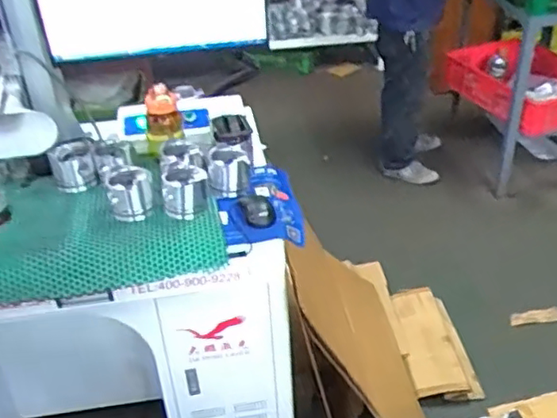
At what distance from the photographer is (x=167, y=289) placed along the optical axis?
1257 mm

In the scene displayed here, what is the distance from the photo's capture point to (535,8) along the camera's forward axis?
227.2 centimetres

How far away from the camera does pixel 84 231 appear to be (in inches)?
50.71

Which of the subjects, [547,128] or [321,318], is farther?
[547,128]

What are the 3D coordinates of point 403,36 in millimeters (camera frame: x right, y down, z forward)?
(530, -729, 2643)

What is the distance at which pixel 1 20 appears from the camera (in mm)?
1403

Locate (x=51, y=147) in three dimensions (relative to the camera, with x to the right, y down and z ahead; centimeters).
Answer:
(-51.3, -14.0, 141.2)

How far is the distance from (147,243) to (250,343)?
0.346 metres

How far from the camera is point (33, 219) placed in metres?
1.324

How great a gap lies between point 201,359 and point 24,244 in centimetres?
46.7

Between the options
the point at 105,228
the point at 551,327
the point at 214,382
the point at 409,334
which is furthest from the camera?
the point at 551,327

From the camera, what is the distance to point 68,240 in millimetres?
1282

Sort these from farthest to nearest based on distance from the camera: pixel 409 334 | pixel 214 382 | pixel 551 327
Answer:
pixel 551 327
pixel 409 334
pixel 214 382

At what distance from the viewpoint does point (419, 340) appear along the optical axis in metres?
2.077

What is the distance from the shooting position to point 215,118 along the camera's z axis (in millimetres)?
1718

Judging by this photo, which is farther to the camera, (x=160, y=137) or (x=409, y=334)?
(x=409, y=334)

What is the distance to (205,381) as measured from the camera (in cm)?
147.7

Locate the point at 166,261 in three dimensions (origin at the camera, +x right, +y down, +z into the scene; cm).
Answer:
(-22.7, 10.6, 125.4)

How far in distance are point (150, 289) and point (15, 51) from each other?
0.675 m

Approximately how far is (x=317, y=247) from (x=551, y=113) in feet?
3.560

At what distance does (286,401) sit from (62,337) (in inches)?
26.87

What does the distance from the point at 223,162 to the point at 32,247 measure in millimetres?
436

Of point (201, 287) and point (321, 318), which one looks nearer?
point (201, 287)
